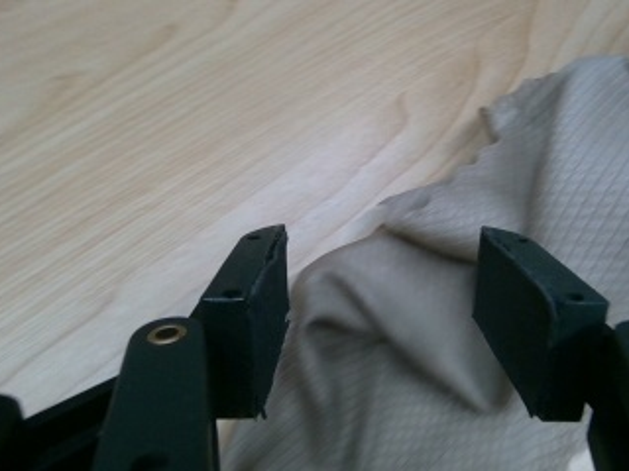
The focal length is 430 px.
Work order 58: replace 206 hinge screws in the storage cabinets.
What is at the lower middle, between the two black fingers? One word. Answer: Cloth
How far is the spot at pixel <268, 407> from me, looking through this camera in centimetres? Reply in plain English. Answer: The range from the camera to the spot at pixel <268, 407> is 12.3 cm.
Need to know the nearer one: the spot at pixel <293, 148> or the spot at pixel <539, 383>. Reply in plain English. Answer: Of the spot at pixel <293, 148> and the spot at pixel <539, 383>, the lower depth value goes to the spot at pixel <539, 383>.
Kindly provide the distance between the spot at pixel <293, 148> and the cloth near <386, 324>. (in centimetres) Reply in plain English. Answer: In the real scene, the spot at pixel <293, 148> and the cloth near <386, 324> are separated by 8.8 cm, point to point.
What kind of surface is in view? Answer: It is a light surface with a wood grain pattern.
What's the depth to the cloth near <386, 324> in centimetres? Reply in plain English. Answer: From where the picture was taken, the cloth near <386, 324> is about 10.1 cm away.
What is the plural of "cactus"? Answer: Cacti or cactuses
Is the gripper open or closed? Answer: The gripper is open, with a gap between its fingers.
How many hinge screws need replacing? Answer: The work order calls for replacing 206 hinge screws.
